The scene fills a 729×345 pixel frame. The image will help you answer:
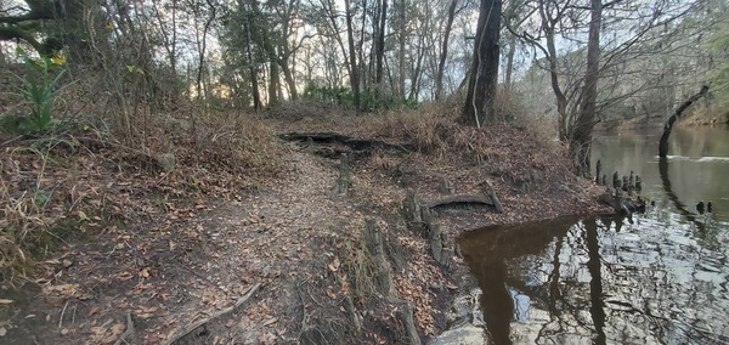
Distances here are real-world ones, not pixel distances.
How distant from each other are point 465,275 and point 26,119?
6.25 m

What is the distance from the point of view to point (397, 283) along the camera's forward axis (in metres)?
4.49

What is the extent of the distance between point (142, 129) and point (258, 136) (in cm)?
243

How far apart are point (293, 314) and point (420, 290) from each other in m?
1.98

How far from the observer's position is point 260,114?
11.4 metres

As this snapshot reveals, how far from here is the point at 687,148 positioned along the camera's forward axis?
21.2 metres

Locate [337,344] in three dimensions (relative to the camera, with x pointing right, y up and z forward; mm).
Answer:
(-272, -1707, 3271)

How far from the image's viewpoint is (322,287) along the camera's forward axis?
369 centimetres

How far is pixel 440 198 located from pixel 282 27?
46.2ft

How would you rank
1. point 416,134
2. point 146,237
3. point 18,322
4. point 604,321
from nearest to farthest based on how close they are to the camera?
point 18,322 → point 146,237 → point 604,321 → point 416,134

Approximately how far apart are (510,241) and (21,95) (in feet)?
26.2

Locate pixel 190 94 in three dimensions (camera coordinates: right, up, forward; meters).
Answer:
(-3.30, 1.48, 6.23)

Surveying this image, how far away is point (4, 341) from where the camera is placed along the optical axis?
2.35 m

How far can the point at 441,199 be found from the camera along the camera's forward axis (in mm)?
7648

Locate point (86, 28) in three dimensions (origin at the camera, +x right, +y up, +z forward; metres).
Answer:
(-3.76, 1.95, 4.46)

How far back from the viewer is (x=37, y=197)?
3209 mm

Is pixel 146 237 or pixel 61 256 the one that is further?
pixel 146 237

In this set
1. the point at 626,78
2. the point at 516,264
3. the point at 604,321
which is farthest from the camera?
the point at 626,78

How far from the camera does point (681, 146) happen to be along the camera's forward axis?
22.8m

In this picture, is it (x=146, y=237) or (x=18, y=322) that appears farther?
(x=146, y=237)

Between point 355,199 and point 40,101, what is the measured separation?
4.53 meters

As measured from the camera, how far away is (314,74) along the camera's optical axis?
91.8 ft

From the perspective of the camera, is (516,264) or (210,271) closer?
(210,271)
